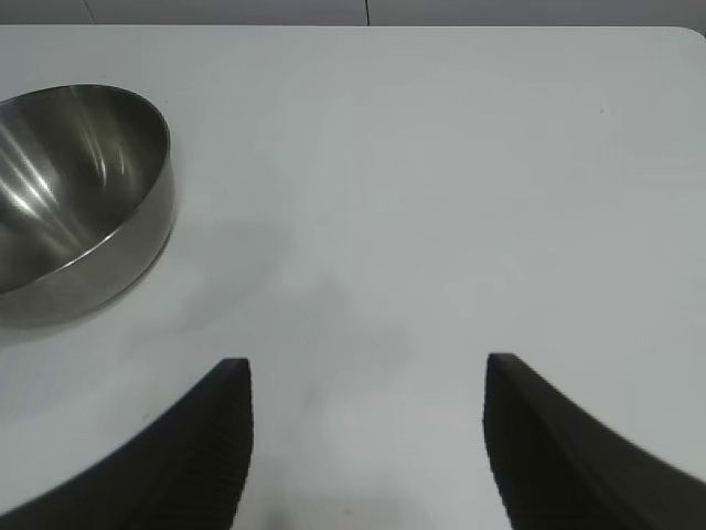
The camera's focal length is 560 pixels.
From the viewpoint of this photo, the spot at x=341, y=509 is 0.267m away.
From the viewpoint of this photo, the spot at x=128, y=189 is 0.426m away.
From the viewpoint of this photo, the spot at x=250, y=20 is 0.642m away.
From the viewpoint of this photo, the spot at x=655, y=431 is 0.285m away.
From the viewpoint of this photo, the spot at x=261, y=347 is 0.330m away.
From the viewpoint of this photo, the spot at x=595, y=394 is 0.300m away.
Looking through the camera, the spot at x=382, y=488 is about 0.273m away.
Going straight from the spot at x=128, y=189 to the spot at x=655, y=431 covers 0.376m.
